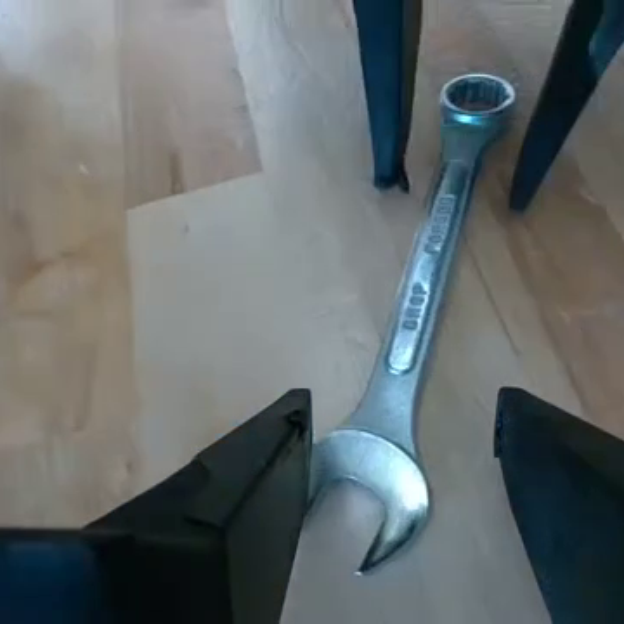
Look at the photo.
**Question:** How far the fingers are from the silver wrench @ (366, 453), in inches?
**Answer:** 0.8

